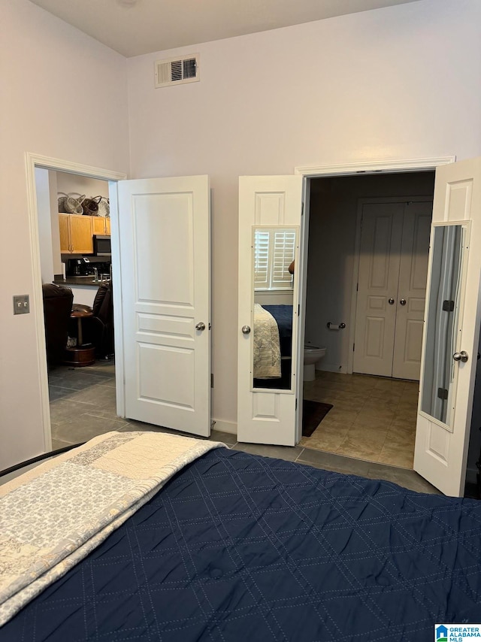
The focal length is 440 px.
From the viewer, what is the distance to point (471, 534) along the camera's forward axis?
141 cm

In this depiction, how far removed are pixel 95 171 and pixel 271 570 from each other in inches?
123

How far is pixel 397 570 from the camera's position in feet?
4.13

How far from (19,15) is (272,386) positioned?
9.85ft

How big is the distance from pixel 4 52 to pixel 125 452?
2.50 meters

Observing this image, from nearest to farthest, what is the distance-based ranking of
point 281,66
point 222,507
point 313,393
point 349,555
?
point 349,555, point 222,507, point 281,66, point 313,393

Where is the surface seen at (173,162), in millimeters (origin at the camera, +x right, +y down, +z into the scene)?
(-555, -1327, 3680)

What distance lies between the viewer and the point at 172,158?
3.68 meters

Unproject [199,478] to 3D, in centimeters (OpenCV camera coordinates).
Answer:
(-16, 62, 173)

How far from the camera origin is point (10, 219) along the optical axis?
2.77m

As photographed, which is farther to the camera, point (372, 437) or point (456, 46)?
point (372, 437)

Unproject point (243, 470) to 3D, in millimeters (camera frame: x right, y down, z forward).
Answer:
(14, 610, 1803)

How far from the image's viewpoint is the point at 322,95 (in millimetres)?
3119

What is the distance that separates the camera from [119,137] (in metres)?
3.69

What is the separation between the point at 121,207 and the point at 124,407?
1778mm

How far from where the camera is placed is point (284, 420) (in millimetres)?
3494

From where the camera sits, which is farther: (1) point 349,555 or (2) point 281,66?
(2) point 281,66

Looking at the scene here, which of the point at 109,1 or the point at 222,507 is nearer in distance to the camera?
the point at 222,507

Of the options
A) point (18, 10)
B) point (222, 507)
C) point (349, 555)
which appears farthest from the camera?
point (18, 10)

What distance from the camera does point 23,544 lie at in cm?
127

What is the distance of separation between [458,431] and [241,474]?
1593 mm

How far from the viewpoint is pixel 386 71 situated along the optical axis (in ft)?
9.56

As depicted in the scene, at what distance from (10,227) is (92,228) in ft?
17.7
